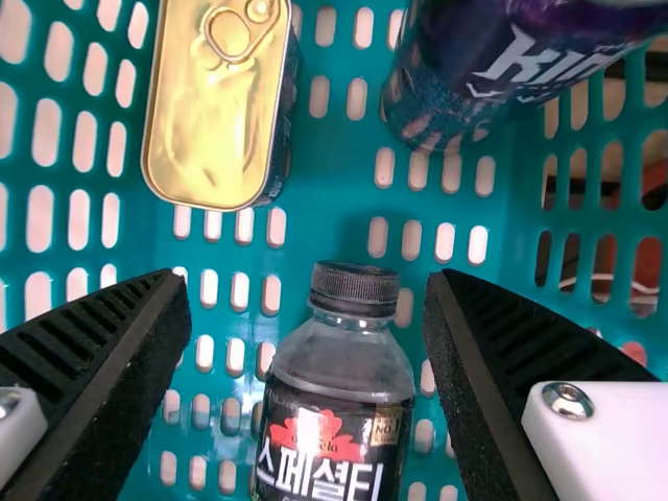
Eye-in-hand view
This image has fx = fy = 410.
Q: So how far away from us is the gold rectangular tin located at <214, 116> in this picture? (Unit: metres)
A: Maybe 0.171 meters.
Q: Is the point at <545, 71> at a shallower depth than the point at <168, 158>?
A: yes
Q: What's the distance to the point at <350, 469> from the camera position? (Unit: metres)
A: I'd estimate 0.159 meters.
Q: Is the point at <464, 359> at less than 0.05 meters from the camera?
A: no
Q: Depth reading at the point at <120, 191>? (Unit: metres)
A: The point at <120, 191> sits about 0.197 meters away.
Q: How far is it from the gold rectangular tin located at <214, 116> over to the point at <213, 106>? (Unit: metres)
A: That's roughly 0.004 meters.
